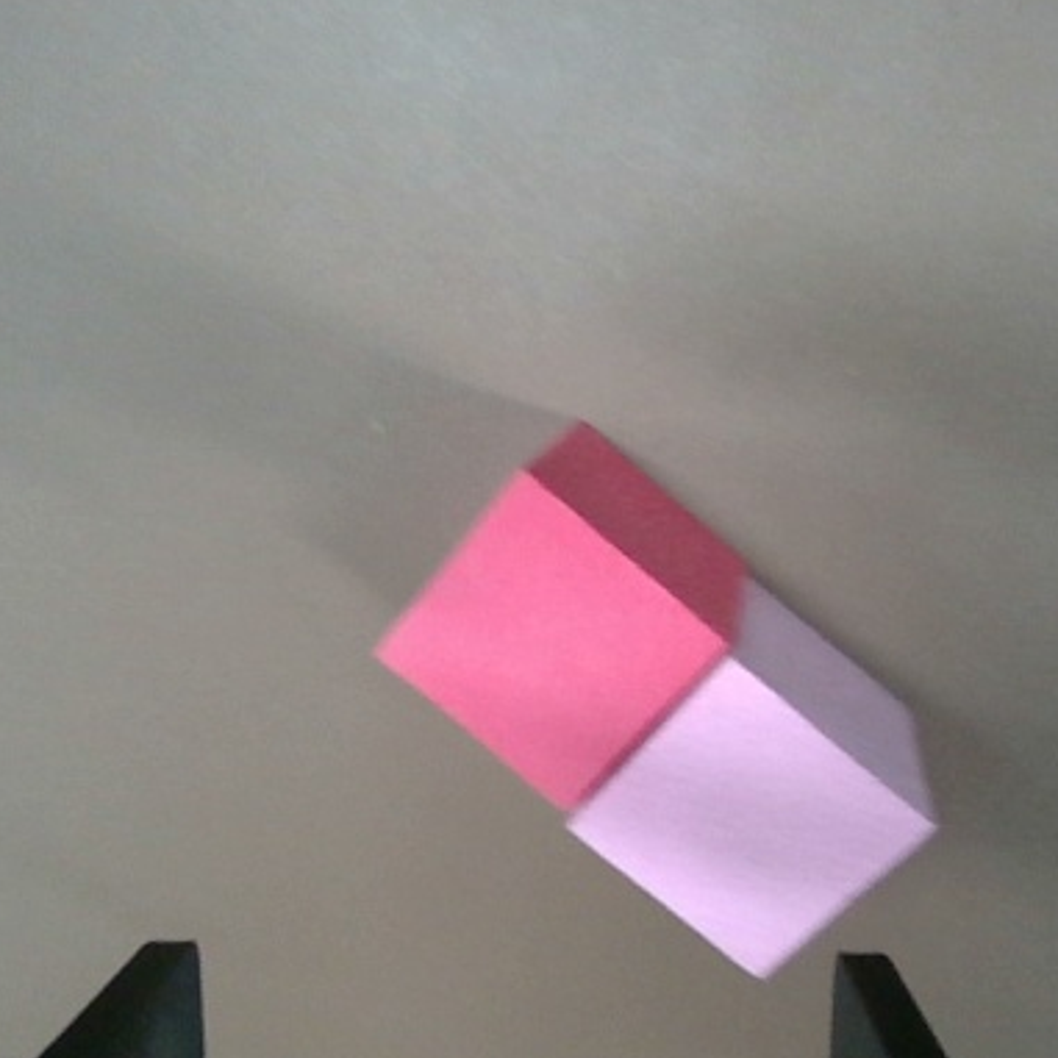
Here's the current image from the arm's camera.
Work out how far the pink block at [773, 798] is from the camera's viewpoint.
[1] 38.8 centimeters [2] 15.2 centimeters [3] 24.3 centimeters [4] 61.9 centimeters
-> [3] 24.3 centimeters
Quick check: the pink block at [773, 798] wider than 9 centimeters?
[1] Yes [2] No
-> [2] No
